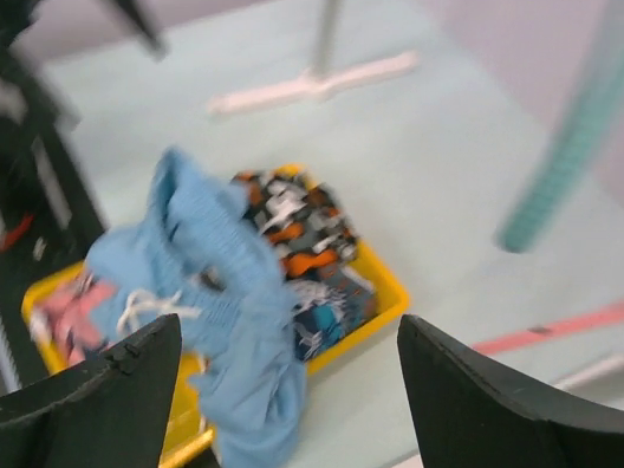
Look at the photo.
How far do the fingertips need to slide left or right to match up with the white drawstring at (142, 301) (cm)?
Roughly 15.2 cm to the left.
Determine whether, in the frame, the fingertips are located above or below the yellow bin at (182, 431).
In the frame, the fingertips are above the yellow bin at (182, 431).
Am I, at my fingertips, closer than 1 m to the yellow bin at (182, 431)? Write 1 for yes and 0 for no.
1
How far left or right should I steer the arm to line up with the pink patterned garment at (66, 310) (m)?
Close to 0.246 m to the left.
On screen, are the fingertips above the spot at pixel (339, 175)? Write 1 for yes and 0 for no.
0.
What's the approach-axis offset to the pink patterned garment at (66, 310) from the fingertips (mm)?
Around 200 mm forward.
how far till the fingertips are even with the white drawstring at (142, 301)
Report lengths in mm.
Around 188 mm to go.
